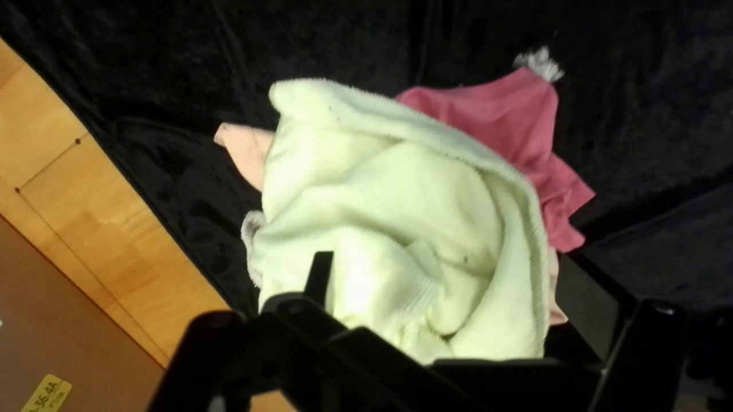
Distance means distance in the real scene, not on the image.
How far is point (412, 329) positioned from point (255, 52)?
0.814ft

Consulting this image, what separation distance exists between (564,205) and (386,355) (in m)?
0.291

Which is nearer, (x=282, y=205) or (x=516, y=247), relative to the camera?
(x=516, y=247)

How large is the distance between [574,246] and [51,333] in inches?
19.53

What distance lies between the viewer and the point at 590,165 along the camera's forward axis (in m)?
0.330

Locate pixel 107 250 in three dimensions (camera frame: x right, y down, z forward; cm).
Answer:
(-27.4, 4.4, 44.2)

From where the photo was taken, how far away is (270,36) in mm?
333

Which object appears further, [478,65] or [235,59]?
[235,59]

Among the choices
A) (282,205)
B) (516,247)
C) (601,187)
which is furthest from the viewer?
(601,187)

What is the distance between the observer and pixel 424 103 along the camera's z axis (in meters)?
0.317

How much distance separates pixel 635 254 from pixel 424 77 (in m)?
0.229

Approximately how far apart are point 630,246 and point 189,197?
15.42 inches

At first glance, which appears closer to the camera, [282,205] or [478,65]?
[282,205]

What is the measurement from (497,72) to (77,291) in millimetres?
484

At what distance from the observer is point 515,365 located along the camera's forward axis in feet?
0.312

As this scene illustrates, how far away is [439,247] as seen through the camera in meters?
0.257

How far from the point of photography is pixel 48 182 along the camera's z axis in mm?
422

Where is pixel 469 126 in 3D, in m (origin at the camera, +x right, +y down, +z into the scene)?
(0.077, -0.062, 0.319)

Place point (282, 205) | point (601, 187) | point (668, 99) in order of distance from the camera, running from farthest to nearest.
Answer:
point (601, 187), point (668, 99), point (282, 205)

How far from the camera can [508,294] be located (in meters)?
0.248

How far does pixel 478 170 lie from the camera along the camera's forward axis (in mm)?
256

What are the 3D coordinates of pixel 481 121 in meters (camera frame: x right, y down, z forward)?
(0.086, -0.067, 0.318)

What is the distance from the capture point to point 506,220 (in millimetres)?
256
